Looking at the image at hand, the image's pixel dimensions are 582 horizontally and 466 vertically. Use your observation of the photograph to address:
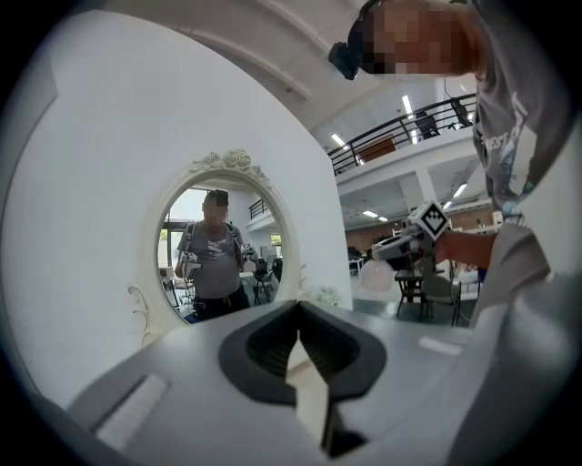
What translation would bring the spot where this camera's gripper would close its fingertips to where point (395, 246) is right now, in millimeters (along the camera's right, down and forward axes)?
(214, -27, 151)

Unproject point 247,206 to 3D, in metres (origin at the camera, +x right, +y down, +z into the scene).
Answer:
(-0.183, -0.113, 0.526)

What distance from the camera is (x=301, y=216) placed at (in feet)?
2.25

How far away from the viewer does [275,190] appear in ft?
1.81

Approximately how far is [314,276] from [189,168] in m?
0.68

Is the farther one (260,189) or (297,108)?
(297,108)

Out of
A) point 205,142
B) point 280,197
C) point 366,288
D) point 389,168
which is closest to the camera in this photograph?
point 366,288

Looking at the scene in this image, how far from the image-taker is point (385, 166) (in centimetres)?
239.6

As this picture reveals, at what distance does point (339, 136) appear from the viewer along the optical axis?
4130 mm

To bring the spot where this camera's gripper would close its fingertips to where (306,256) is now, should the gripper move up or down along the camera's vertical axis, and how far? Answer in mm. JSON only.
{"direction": "down", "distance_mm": 53}

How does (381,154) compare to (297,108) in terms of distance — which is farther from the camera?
(297,108)

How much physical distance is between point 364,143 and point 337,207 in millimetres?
2963

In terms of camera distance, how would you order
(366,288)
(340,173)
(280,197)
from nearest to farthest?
(366,288)
(280,197)
(340,173)

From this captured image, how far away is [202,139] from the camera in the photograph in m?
0.37

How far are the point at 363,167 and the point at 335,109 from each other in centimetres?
214.2

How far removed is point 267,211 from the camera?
0.57 meters

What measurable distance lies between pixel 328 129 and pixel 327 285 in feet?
16.57

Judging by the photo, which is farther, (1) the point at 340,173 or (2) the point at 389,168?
(1) the point at 340,173

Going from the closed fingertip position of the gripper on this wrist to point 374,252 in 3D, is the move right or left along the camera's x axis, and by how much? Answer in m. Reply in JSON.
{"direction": "right", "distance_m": 0.176}

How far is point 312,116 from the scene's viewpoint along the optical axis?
138.35 inches

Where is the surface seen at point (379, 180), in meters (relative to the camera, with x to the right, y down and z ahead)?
(1.837, -1.150, 2.545)

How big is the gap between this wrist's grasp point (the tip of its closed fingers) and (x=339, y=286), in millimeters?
892

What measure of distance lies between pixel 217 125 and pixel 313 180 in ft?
2.08

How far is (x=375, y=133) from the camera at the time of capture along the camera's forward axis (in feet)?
8.96

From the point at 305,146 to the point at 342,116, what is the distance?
415.3 centimetres

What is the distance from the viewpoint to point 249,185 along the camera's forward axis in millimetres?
507

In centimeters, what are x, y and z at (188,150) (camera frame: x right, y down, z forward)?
(-34.2, -27.3, 34.1)
